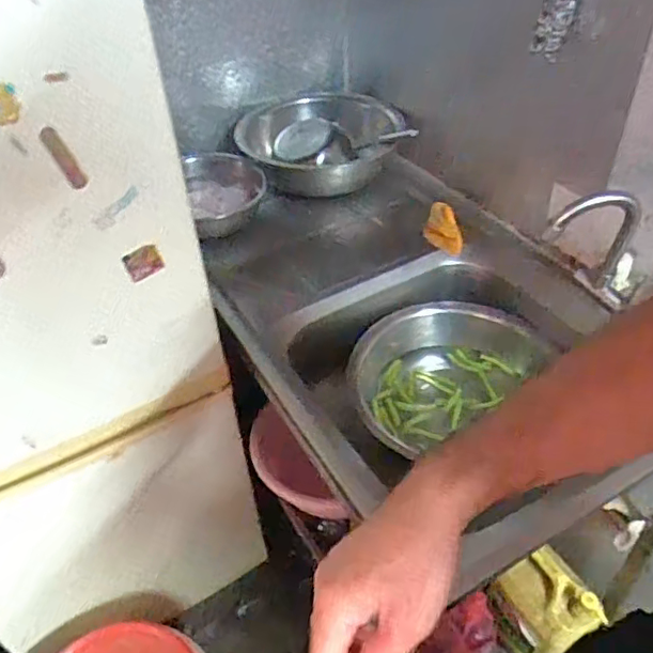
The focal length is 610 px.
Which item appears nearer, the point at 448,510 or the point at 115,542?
the point at 448,510

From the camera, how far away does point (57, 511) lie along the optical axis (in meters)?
1.14

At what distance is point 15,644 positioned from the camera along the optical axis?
3.720ft

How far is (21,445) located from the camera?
2.736 feet

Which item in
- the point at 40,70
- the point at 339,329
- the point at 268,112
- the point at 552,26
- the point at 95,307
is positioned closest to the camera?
the point at 40,70

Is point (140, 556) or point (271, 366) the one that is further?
point (140, 556)

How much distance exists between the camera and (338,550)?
38.0 cm

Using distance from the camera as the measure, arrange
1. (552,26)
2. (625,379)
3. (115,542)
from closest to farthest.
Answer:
(625,379) < (552,26) < (115,542)

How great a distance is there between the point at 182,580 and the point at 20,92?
105.9 cm

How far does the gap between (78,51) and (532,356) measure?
2.771ft

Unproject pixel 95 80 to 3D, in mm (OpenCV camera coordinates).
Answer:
(-241, -256, 621)

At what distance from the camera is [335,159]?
1301 millimetres

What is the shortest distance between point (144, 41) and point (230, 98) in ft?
2.74

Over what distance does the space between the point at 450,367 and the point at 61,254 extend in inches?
27.38

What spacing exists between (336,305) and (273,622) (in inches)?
31.52

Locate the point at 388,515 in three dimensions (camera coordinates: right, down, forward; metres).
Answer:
(0.037, 0.113, 0.369)

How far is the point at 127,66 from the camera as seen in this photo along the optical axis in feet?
2.08

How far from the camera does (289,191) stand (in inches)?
51.28

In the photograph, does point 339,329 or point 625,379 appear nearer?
point 625,379

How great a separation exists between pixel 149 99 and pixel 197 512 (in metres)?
0.91

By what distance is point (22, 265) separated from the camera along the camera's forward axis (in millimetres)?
684

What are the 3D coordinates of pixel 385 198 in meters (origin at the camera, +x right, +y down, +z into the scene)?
(0.126, -0.279, 1.320)

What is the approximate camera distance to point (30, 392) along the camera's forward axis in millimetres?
796
